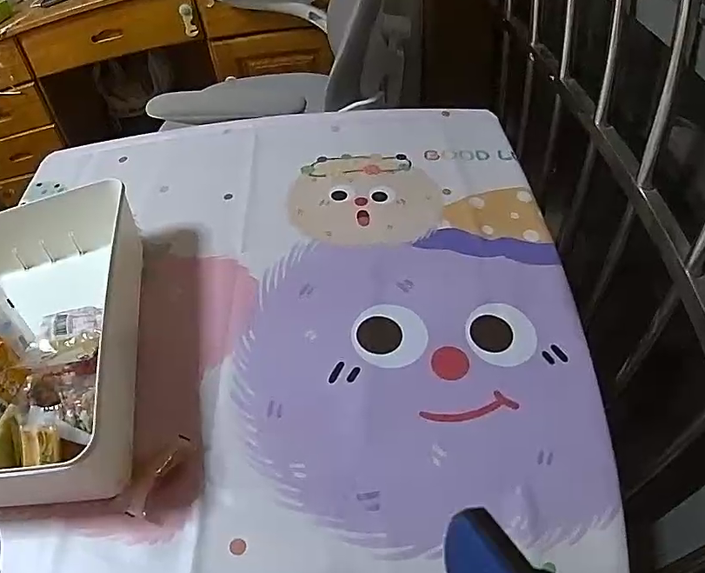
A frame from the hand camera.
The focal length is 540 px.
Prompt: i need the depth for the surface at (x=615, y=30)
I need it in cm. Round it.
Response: 49 cm, roughly.

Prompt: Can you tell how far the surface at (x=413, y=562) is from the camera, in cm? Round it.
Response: I'd estimate 34 cm.

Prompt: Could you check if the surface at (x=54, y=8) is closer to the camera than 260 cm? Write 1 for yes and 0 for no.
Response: 1

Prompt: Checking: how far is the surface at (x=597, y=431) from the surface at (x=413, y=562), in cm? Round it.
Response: About 19 cm, straight-line.

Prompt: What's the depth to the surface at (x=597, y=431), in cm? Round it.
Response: The camera is 40 cm from the surface at (x=597, y=431).

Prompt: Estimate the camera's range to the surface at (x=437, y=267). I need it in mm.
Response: It's 517 mm away.

